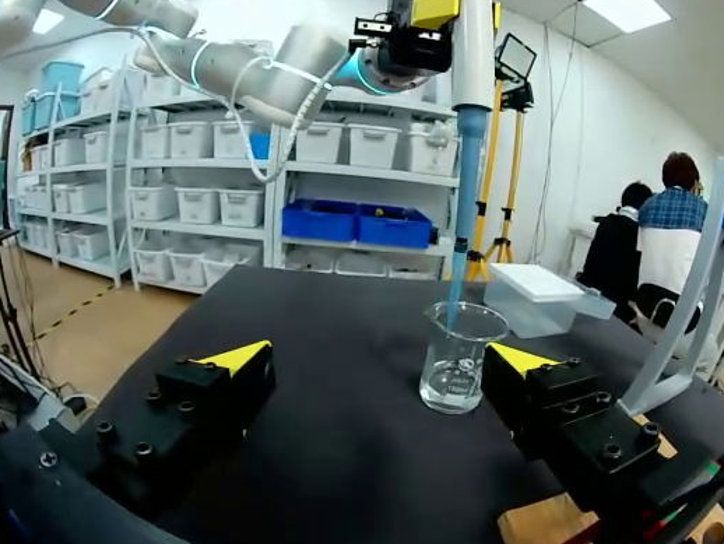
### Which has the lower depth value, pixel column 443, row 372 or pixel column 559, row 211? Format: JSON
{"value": "pixel column 443, row 372"}

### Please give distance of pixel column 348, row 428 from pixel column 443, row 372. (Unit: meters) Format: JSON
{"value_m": 0.09}

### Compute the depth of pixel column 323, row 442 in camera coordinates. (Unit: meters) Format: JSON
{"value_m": 0.19}

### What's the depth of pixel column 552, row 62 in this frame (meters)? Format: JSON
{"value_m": 1.69}

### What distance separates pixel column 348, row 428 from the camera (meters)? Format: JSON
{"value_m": 0.21}

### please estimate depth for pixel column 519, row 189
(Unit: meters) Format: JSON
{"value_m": 2.08}

